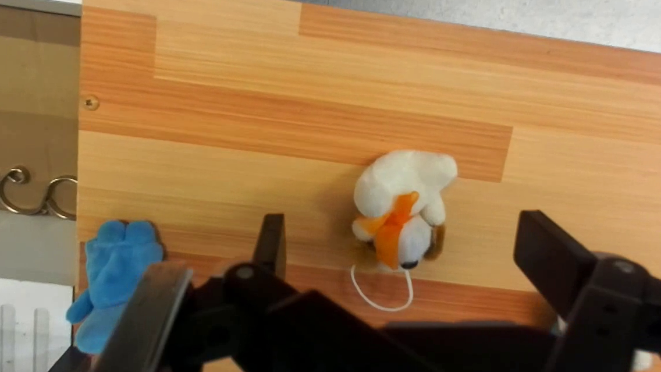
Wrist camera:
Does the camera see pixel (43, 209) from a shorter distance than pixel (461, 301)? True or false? false
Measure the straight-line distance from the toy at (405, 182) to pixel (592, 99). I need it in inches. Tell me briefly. Around 4.5 inches.
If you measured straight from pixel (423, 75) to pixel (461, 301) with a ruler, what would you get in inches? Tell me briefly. roughly 5.3 inches
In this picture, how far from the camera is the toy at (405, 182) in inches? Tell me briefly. Roughly 8.4 inches.
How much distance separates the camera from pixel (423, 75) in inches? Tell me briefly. Close to 8.9 inches.
